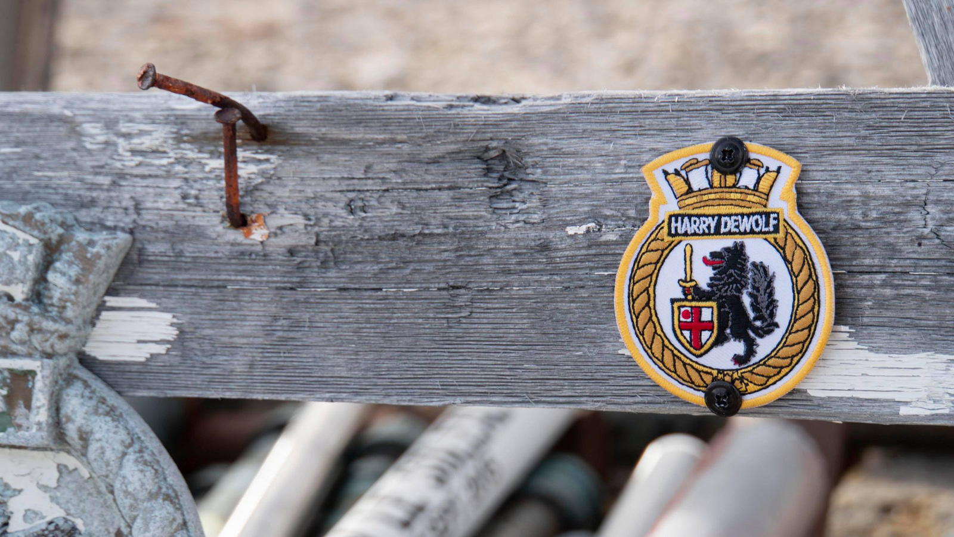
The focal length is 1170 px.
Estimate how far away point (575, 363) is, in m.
0.435
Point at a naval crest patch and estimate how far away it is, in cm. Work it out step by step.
Position in the image: (724, 278)
Endpoints: (720, 139), (730, 414)
Span in the image = sqrt((730 - 720)^2 + (414 - 139)^2) = 275 px
Actual span: about 9.7 cm
Depth = focal length * actual span / span in the image = 1170 * 9.7 / 275 = 41.3 cm
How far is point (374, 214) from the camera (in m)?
0.447
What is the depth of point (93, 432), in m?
0.450
